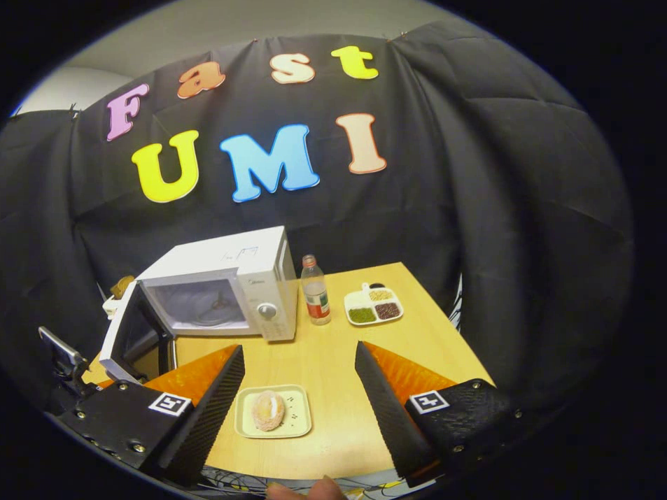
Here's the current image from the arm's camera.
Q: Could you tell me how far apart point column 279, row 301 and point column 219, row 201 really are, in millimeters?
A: 504 mm
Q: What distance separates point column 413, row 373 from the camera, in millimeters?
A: 102 mm
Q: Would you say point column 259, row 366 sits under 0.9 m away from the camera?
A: Yes
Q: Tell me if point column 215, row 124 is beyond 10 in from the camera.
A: Yes
